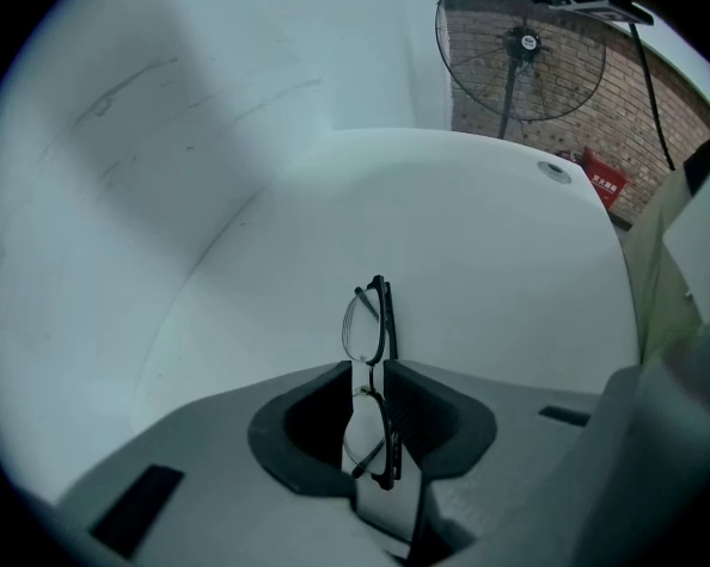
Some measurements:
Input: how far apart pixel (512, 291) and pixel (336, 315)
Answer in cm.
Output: 16 cm
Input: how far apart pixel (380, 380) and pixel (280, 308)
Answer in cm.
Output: 12 cm
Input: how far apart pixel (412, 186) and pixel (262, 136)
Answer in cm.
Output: 30 cm
